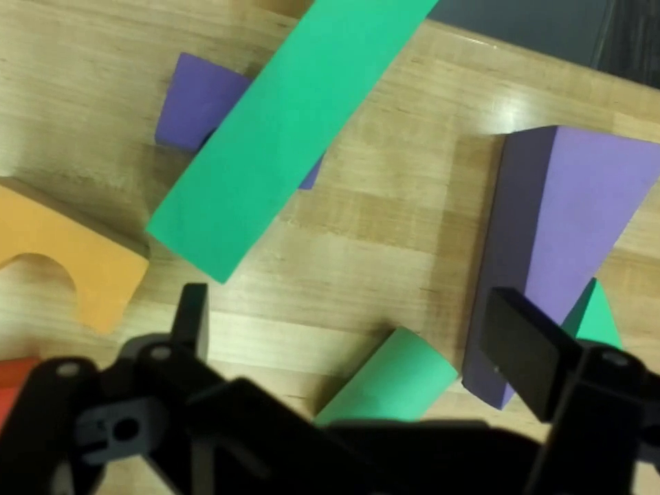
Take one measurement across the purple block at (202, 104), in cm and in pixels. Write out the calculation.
Physical size: about 3.8 cm
Edges: (187, 151), (216, 65)
Apparent size = sqrt((216 - 187)^2 + (151 - 65)^2) = 91 px
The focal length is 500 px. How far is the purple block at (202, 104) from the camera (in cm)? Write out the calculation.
Distance = focal length * physical size / apparent size = 500 * 3.8 / 91 = 20.9 cm
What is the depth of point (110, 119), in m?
0.244
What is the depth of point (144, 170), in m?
0.251
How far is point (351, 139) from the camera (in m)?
0.270
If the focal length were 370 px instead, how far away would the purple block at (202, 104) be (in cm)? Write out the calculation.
Distance = focal length * physical size / apparent size = 370 * 3.8 / 91 = 15.5 cm
